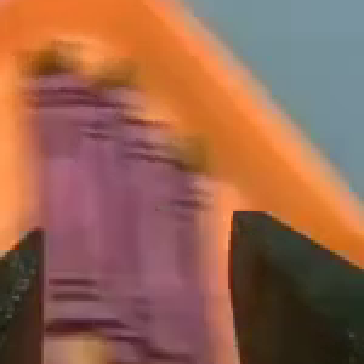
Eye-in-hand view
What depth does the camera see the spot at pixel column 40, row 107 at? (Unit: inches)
9.5 in.
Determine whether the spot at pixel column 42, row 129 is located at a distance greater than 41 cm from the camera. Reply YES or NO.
NO.
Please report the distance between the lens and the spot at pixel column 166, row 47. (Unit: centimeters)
24.0 cm.
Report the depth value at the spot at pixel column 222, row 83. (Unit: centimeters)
22.9 cm.
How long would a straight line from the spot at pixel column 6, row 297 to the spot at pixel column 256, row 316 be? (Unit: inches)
1.3 in.
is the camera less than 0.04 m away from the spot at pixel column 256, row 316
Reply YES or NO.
NO.
